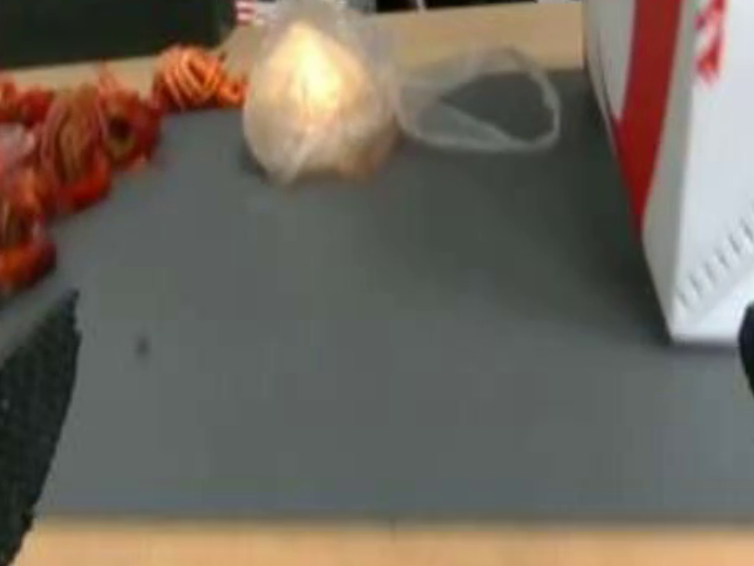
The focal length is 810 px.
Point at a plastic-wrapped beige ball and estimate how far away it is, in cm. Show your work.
Position in the image: (317, 109)
Opposite edges: (246, 101), (390, 101)
Span in pixels = 390 - 246 = 144 px
Actual span ~ 7.7 cm
Distance from the camera = focal length * actual span / span in pixels = 810 * 7.7 / 144 = 43.3 cm
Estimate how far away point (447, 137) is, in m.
0.456
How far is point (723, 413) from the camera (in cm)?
23.4
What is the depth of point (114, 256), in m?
0.377
